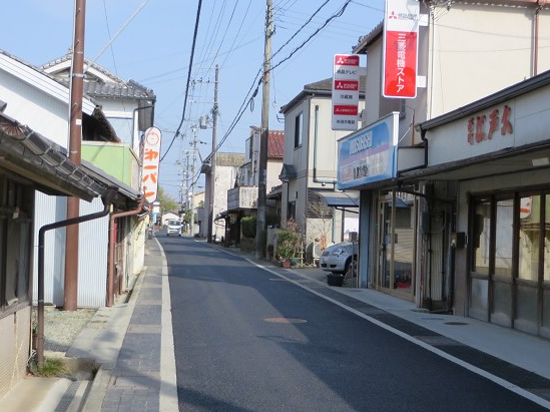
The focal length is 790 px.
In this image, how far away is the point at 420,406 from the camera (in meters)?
8.56

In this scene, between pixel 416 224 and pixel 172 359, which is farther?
pixel 416 224

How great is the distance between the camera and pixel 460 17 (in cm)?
1808

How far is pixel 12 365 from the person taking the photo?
9.20 metres

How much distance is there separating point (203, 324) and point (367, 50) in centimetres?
1154

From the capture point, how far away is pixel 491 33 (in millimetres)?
18253

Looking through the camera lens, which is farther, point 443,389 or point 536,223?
point 536,223

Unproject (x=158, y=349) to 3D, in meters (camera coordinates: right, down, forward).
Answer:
(-1.75, 2.16, 12.05)

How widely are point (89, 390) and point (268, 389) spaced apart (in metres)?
2.10

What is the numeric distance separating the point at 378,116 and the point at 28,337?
1436cm

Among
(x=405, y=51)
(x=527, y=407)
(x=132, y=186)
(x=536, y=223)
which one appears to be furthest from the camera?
(x=132, y=186)

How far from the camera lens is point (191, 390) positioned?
9.23m

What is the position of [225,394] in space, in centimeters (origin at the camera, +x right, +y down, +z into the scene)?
(-55, 213, 900)

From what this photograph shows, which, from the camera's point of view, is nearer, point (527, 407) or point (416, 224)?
point (527, 407)

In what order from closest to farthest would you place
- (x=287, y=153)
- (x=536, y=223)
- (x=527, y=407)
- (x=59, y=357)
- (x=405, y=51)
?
(x=527, y=407)
(x=59, y=357)
(x=536, y=223)
(x=405, y=51)
(x=287, y=153)

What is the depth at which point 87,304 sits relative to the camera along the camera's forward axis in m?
17.1

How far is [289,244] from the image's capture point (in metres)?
34.2

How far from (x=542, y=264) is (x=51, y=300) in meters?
9.91

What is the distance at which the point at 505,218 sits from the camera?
1547cm

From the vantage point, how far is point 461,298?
17115 mm

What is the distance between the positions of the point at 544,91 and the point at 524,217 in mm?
3024

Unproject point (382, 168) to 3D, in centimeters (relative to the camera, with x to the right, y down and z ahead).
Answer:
(263, -91, 1935)

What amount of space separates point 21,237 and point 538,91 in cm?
819
